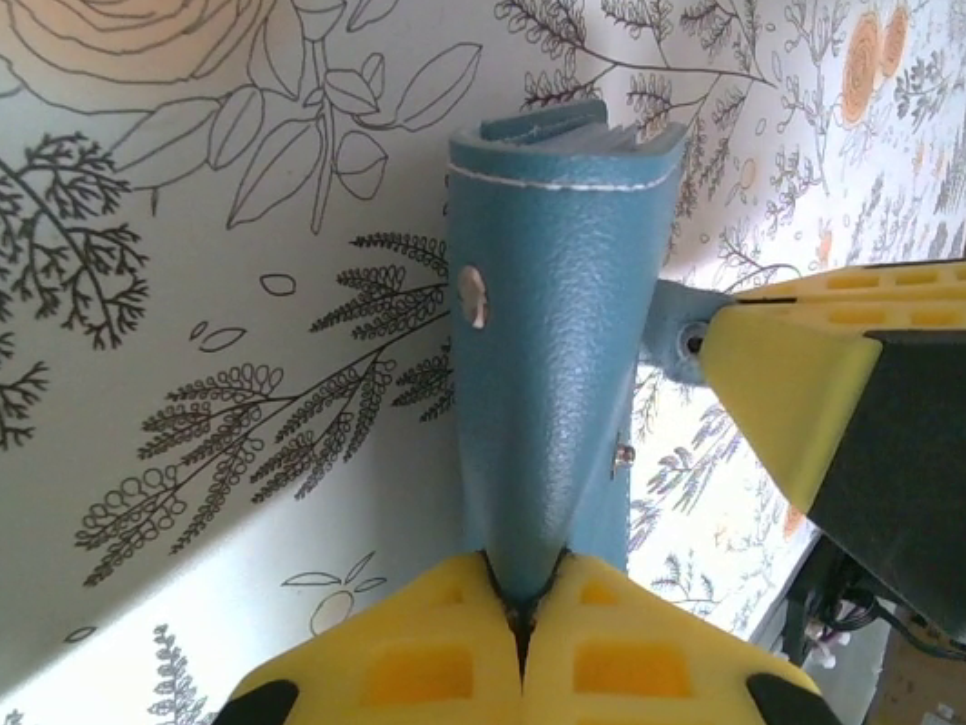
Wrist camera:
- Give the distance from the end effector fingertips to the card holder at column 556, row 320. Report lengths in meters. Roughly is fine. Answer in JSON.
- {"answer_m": 0.04}
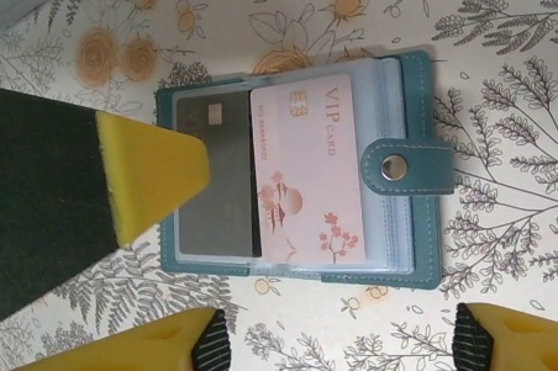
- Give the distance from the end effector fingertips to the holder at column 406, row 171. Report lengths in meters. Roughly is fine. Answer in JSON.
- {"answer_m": 0.10}
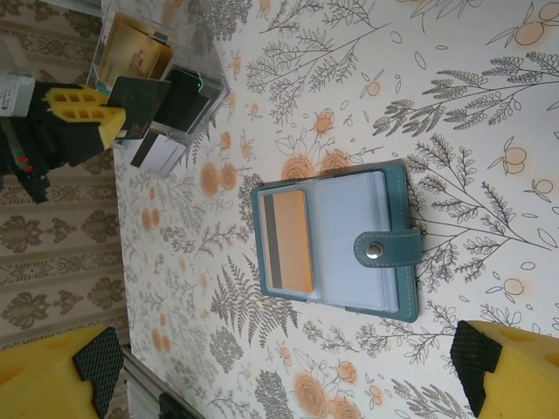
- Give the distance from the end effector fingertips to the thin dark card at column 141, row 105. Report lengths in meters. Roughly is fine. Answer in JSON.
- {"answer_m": 0.31}
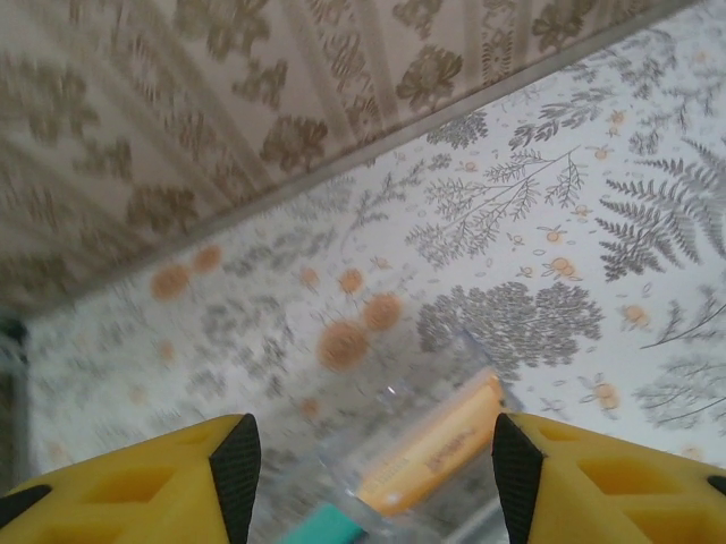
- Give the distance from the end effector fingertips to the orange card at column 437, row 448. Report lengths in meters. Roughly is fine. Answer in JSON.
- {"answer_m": 0.14}
